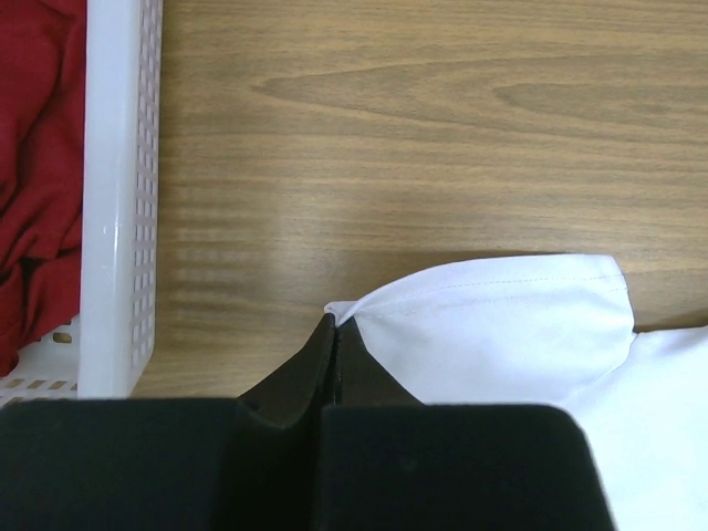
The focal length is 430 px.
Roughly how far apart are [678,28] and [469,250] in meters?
0.15

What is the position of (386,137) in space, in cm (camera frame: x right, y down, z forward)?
(1.5, -6.8, 22.1)

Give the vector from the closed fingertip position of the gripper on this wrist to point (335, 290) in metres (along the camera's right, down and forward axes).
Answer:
(-0.005, -0.009, 0.077)

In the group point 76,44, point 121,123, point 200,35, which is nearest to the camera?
point 121,123

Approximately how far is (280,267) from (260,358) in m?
0.05

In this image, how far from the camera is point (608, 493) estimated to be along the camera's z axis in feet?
0.73

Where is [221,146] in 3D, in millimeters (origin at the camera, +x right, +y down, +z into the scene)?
(-69, -64, 222)

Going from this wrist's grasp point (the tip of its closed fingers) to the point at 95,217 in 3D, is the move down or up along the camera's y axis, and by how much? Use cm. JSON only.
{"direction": "up", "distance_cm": 3.4}

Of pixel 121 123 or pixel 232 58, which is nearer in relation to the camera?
pixel 121 123

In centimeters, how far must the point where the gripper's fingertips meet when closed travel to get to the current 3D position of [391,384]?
6.4

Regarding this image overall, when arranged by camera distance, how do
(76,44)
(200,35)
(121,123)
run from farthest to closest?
(200,35)
(76,44)
(121,123)

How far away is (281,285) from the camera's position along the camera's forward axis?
226mm

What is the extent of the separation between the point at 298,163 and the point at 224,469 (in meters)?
0.20

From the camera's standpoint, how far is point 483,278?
212mm

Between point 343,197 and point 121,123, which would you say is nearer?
point 121,123

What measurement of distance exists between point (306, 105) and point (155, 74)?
0.07 metres

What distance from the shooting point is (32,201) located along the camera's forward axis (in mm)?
189

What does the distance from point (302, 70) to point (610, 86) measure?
15.7 cm

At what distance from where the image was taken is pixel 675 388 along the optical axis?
8.72 inches

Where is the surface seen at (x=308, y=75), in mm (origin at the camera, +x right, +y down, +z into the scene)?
(-25, -99, 219)

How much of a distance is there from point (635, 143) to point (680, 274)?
0.07 metres

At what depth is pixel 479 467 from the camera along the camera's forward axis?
30 mm

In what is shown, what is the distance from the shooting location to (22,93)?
0.19 m

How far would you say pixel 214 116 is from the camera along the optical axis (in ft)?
0.72

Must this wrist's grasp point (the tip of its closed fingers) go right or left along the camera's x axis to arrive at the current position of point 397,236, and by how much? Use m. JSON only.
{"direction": "right", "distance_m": 0.027}

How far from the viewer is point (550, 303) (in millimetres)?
213
